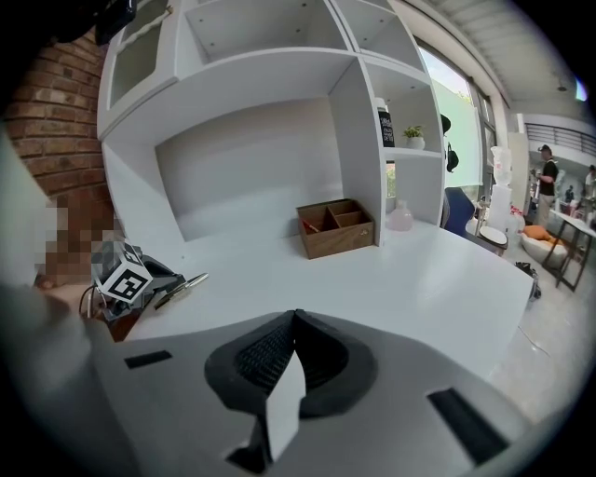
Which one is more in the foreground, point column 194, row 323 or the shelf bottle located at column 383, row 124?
The nearer one is point column 194, row 323.

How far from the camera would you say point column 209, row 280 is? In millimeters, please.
It's 353mm away.

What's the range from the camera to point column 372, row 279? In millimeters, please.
It's about 261mm away.

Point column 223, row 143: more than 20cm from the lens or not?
yes

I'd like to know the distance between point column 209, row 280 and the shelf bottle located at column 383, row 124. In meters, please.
Best guess: 0.636m.

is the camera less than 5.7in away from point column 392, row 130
no

